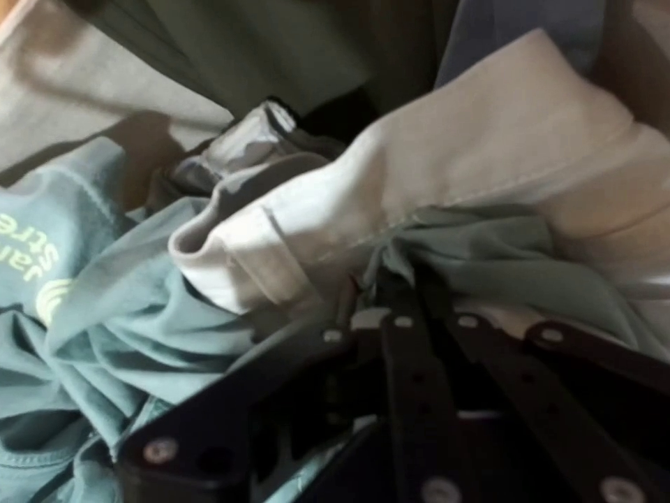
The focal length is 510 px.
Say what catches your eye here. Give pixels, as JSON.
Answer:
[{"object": "pale beige garment", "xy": [467, 146]}]

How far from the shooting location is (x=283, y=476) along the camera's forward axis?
0.106m

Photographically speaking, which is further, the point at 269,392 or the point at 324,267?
the point at 324,267

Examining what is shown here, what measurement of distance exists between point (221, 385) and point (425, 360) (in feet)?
0.136

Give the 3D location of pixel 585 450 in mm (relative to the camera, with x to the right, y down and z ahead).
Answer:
(37, 30, 77)

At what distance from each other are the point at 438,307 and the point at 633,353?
0.150ft

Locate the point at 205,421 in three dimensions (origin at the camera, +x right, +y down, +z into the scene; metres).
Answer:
(-0.023, 0.031, 0.091)

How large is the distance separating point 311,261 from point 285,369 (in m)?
0.060

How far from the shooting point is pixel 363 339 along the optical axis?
130 millimetres

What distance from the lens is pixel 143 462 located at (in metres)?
0.081

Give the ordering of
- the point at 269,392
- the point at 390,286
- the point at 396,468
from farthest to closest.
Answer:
the point at 390,286 > the point at 269,392 > the point at 396,468

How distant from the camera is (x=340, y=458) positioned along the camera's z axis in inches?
3.43

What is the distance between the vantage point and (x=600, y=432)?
0.268ft

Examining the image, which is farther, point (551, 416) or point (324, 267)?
point (324, 267)

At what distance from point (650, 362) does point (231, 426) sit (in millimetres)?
89

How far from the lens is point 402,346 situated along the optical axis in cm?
11.4

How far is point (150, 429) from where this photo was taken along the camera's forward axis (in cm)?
8.9

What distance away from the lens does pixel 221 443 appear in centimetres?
8.7
